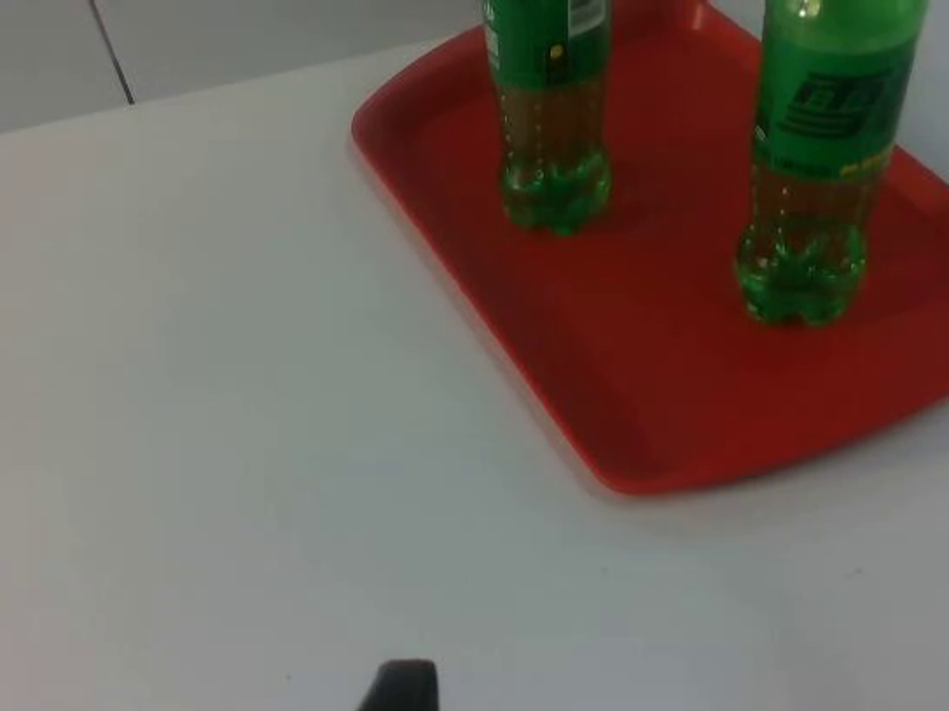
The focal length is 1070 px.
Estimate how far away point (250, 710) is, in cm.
43.1
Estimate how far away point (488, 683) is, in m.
0.429
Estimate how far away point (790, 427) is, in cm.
49.3
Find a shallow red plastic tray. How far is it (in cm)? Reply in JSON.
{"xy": [621, 318], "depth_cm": 54.7}
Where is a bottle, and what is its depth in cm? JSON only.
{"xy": [838, 56], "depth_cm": 41.4}
